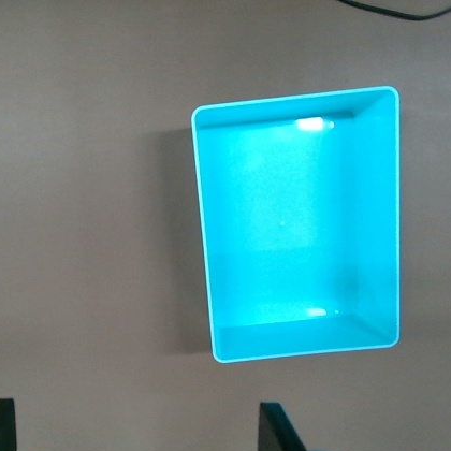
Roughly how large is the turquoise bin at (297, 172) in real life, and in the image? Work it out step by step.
True size: about 31.3 cm
Edge pixels: (293, 97), (316, 353)
Size in the image = sqrt((316 - 293)^2 + (353 - 97)^2) = 257 px
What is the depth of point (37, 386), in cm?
65.4
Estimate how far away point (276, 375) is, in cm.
64.1
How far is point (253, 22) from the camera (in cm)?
55.3
